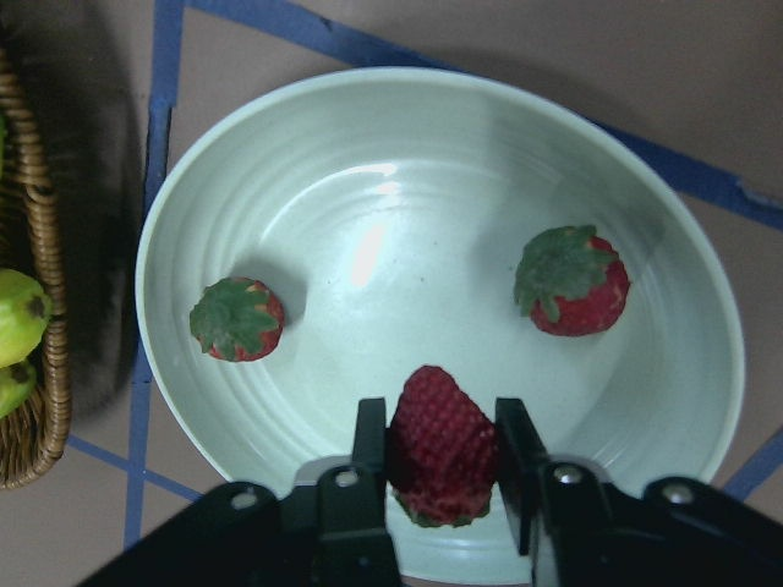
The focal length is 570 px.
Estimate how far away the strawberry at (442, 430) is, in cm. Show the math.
Real span ≈ 3.8 cm
Edge pixels: (442, 369), (442, 524)
Apparent span = 524 - 369 = 155 px
Distance = focal length * real span / apparent span = 570 * 3.8 / 155 = 14.0 cm
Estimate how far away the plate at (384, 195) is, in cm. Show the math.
Real span ≈ 17.8 cm
Edge pixels: (136, 283), (726, 279)
Apparent span = sqrt((726 - 136)^2 + (283 - 279)^2) = 590 px
Distance = focal length * real span / apparent span = 570 * 17.8 / 590 = 17.2 cm
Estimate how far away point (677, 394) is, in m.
0.18
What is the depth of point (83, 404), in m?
0.28
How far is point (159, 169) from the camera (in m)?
0.20
